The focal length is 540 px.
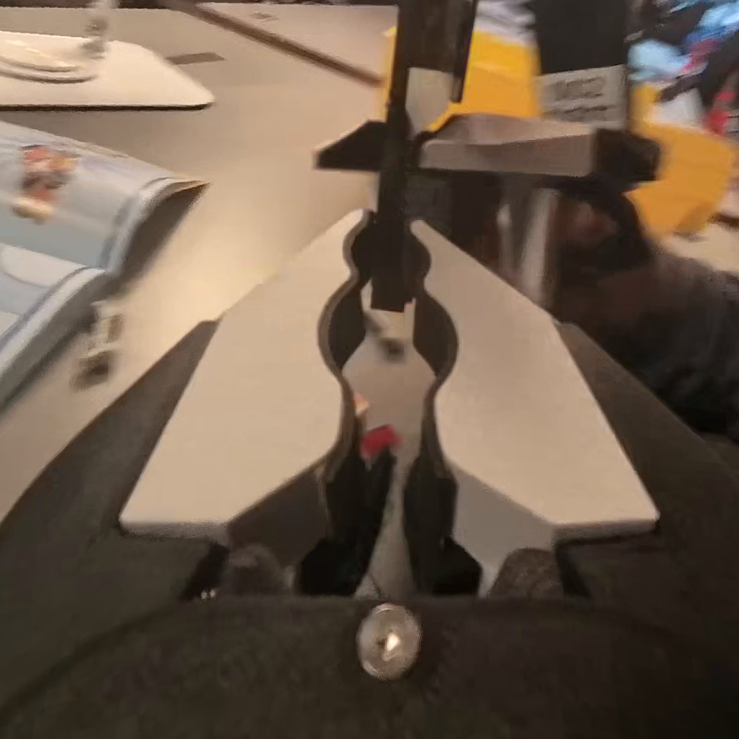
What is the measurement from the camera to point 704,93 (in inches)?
68.46

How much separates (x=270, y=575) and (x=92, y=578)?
19mm

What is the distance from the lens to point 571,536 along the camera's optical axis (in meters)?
0.07

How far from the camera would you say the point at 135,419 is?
0.08 meters

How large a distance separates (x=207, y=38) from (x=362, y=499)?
0.63 m

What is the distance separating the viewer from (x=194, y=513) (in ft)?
0.23

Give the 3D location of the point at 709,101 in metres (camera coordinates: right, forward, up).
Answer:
(1.220, 1.744, 0.959)

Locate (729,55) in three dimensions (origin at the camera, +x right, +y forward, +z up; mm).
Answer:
(1252, 1656, 1088)

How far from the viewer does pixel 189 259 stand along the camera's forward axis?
0.906 feet

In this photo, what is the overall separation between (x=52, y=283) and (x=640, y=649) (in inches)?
8.97

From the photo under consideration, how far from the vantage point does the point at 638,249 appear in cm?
21.4

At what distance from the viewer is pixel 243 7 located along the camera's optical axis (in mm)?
755

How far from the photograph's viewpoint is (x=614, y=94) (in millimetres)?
220

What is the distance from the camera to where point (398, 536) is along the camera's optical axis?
19.6cm

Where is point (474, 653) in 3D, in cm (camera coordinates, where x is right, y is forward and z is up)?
(1.0, 5.5, -2.5)
